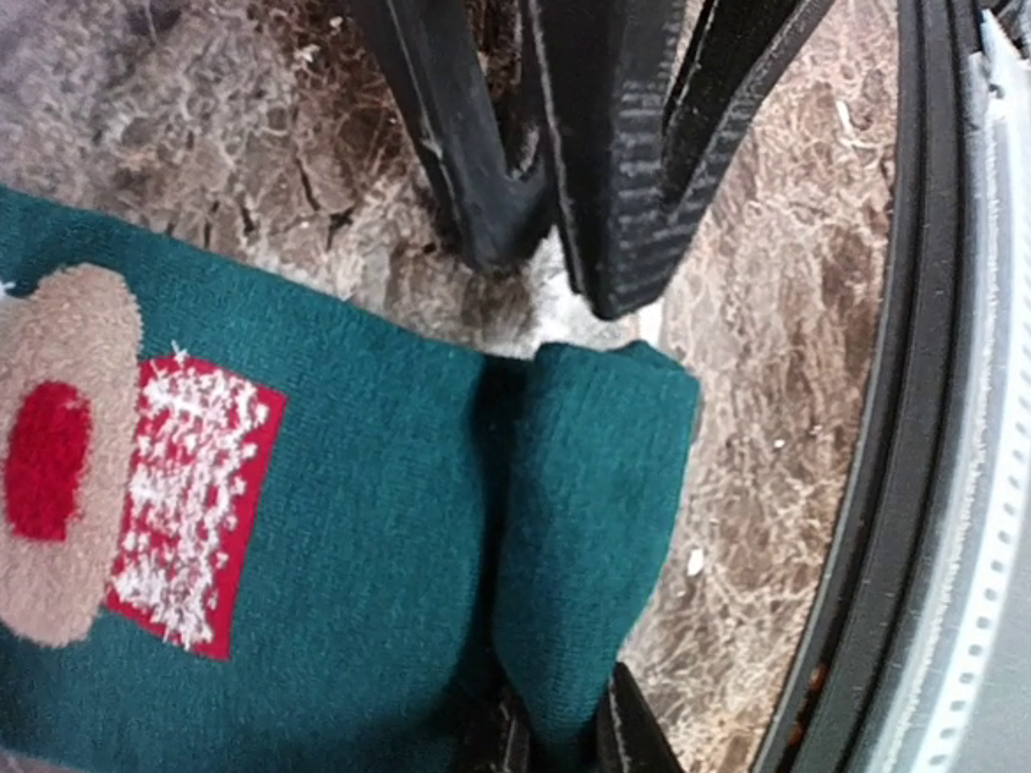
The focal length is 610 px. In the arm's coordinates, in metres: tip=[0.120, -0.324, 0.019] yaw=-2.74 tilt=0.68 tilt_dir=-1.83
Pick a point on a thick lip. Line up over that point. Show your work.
Thick lip: pixel (600, 472)
Where the gripper would land: (532, 661)
Offset right in the image ≈ 0.000 m
Offset up in the image ≈ 0.037 m
Image right, in the arm's axes = (cos(yaw), sin(yaw)) = (cos(-2.74), sin(-2.74)) = (-0.920, -0.391)
Image up, in the arm's axes = (-sin(yaw), cos(yaw)) = (0.391, -0.920)
Move = offset right × image right + offset up × image up = 0.000 × (-0.920, -0.391) + 0.037 × (0.391, -0.920) = (0.014, -0.034) m
New position = tip + move = (0.120, -0.324) + (0.014, -0.034) = (0.134, -0.358) m
Length of the move = √(0.014² + (-0.034)²) = 0.037 m
Already lined up (within 0.02 m)? 0.037 ≥ 0.02, so no
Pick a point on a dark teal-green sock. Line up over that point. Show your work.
Dark teal-green sock: pixel (351, 525)
Where the gripper would land: (532, 661)
Offset right in the image ≈ -0.032 m
Offset up in the image ≈ 0.029 m
Image right, in the arm's axes = (cos(yaw), sin(yaw)) = (cos(-2.74), sin(-2.74)) = (-0.920, -0.391)
Image up, in the arm's axes = (-sin(yaw), cos(yaw)) = (0.391, -0.920)
Move = offset right × image right + offset up × image up = -0.032 × (-0.920, -0.391) + 0.029 × (0.391, -0.920) = (0.041, -0.014) m
New position = tip + move = (0.120, -0.324) + (0.041, -0.014) = (0.161, -0.338) m
Length of the move = √(0.041² + (-0.014)²) = 0.043 m
Already lined up (within 0.02 m)? 0.043 ≥ 0.02, so no
